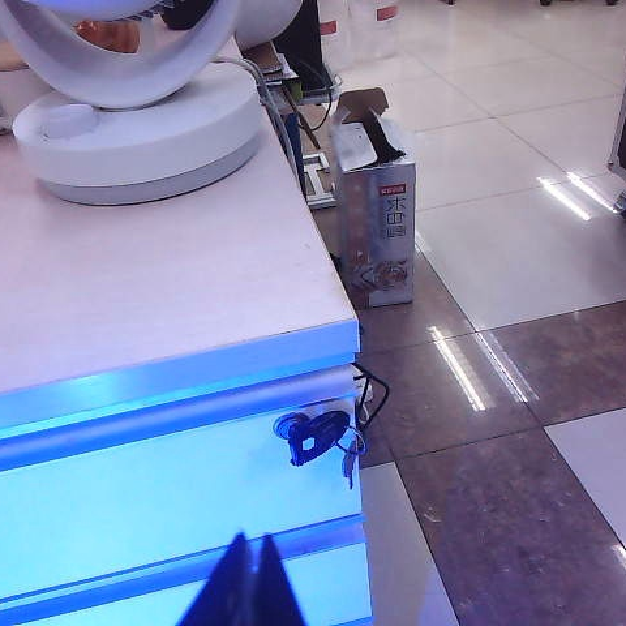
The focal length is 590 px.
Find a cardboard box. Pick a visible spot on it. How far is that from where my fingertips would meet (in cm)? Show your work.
Where the fingertips would meet: at (252, 542), depth: about 9.6 cm
Cardboard box: at (373, 168), depth: about 132.1 cm
Forward = object depth - fingertip depth = 132.1 - 9.6 = 122.5 cm
Right of the fingertips: about 15.6 cm
Down from the fingertips: about -35.3 cm
Straight-line distance = sqrt(forward^2 + right^2 + down^2) = sqrt(122.5^2 + 15.6^2 + (-35.3)^2) = 128.4 cm
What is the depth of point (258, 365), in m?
0.33
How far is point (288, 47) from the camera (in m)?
1.59
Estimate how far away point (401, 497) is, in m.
1.10
